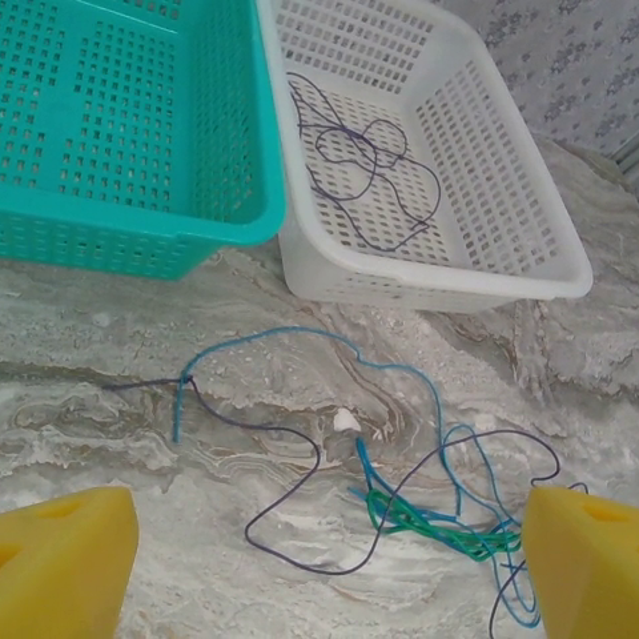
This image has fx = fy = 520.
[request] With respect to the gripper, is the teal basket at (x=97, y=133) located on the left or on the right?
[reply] left
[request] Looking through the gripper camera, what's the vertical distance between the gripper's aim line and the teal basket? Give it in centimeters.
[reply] up 2.9
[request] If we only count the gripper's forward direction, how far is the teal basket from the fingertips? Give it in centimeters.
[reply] 35.2
